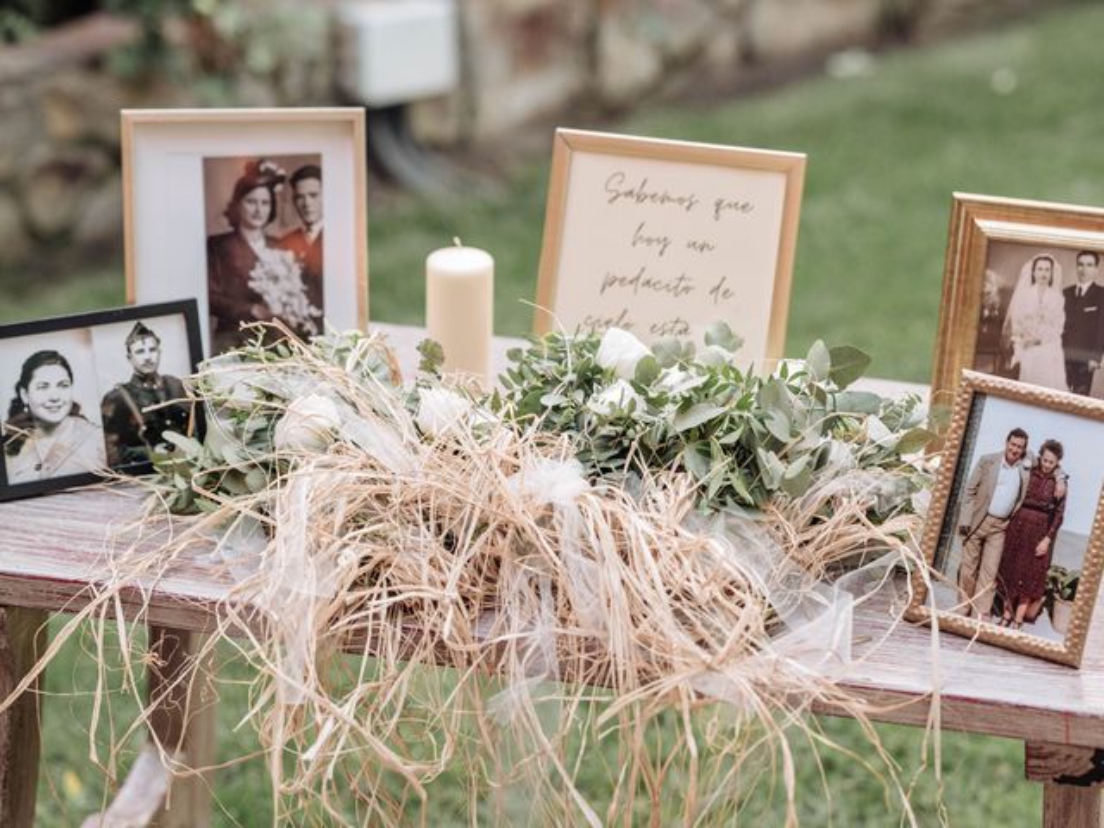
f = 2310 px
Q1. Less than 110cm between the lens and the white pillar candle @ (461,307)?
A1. no

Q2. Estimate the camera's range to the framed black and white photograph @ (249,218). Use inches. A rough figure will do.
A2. 79in

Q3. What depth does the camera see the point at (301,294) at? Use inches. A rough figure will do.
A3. 80in

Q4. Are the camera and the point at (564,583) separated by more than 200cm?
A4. no

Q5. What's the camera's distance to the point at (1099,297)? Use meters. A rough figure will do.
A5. 1.84m

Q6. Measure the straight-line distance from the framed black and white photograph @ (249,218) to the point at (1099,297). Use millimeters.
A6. 719mm

